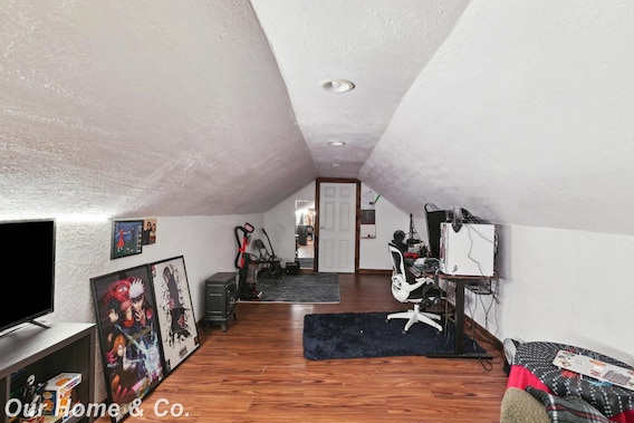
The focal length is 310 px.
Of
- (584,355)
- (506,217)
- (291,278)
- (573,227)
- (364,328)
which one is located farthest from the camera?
(291,278)

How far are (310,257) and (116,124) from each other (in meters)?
8.22

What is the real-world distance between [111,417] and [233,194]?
2277 millimetres

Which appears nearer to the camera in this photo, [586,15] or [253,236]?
[586,15]

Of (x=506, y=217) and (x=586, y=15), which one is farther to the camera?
(x=506, y=217)

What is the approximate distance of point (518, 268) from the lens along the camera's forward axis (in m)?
2.84

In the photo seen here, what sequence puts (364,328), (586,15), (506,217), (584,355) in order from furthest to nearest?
(364,328) → (506,217) → (584,355) → (586,15)

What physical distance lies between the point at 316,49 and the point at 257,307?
3935 millimetres

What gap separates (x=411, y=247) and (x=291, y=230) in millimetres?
2787

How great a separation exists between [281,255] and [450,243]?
4.69 m

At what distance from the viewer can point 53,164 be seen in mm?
1432

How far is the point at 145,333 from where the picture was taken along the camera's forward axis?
8.50 ft

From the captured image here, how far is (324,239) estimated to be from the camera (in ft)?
23.2

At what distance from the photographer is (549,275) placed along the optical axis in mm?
2450

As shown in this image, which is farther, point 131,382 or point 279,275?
point 279,275

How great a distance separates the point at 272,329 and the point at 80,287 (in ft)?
6.95

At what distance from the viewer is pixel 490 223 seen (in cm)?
318

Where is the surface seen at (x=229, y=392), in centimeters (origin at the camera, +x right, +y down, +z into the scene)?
(-68, 142, 248)

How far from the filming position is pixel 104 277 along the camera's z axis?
7.54 feet

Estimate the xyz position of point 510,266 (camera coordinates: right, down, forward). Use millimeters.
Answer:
(1906, 537, 2966)

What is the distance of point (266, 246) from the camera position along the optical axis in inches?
278

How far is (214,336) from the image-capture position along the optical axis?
3.55 m

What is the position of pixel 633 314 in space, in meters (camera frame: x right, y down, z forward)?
(1.88, 0.61, 1.76)
